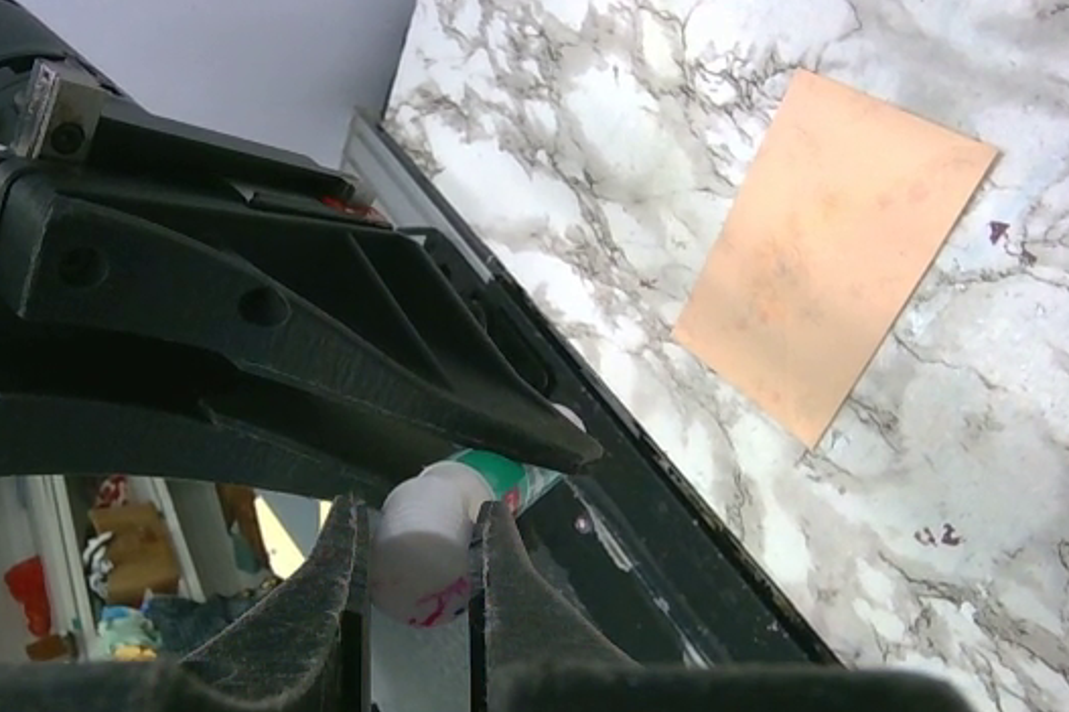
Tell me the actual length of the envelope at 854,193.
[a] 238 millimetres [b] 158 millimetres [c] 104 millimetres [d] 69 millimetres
b
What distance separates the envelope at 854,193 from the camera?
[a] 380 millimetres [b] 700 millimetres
a
